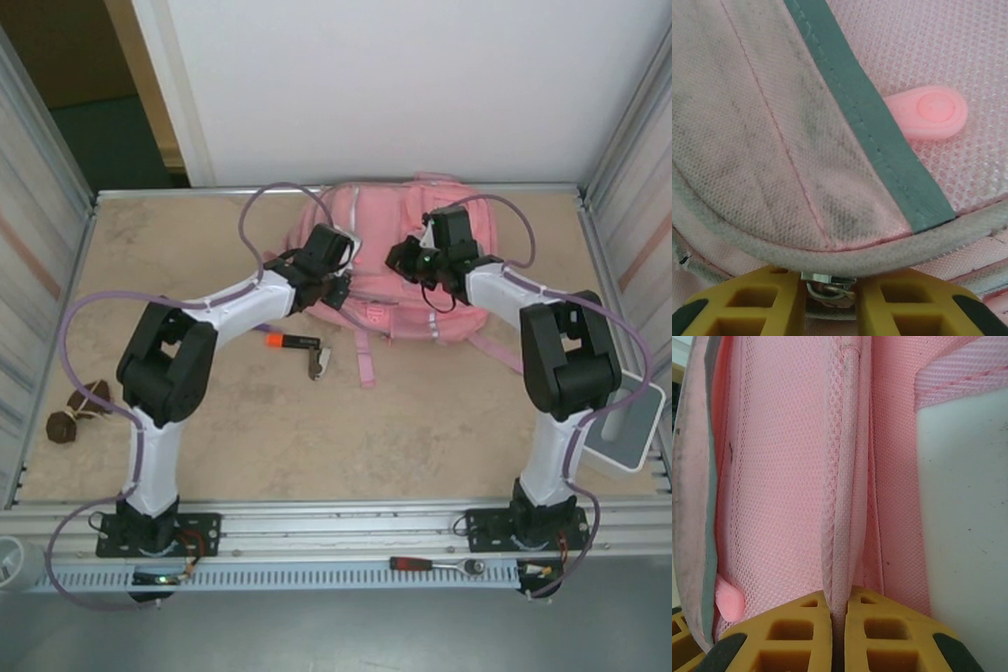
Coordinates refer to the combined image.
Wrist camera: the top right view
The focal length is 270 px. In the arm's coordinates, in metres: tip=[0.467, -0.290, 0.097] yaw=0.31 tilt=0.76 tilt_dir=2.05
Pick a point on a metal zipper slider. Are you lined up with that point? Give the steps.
Metal zipper slider: at (828, 288)
Going straight down, the gripper lands at: (827, 265)
Error right in the image ≈ 0.004 m
Error up in the image ≈ -0.004 m
Image right, in the arm's axes = (cos(yaw), sin(yaw)) = (cos(0.31), sin(0.31)) = (0.952, 0.305)
Image up, in the arm's axes = (-sin(yaw), cos(yaw)) = (-0.305, 0.952)
Move = error right · image right + error up · image up = 0.004 · (0.952, 0.305) + (-0.004) · (-0.305, 0.952) = (0.005, -0.003) m
New position = tip + move = (0.467, -0.290) + (0.005, -0.003) = (0.472, -0.293) m
Distance to move = √(0.005² + (-0.003)²) = 0.006 m
Lined up (within 0.02 m)? 0.006 < 0.02, so yes
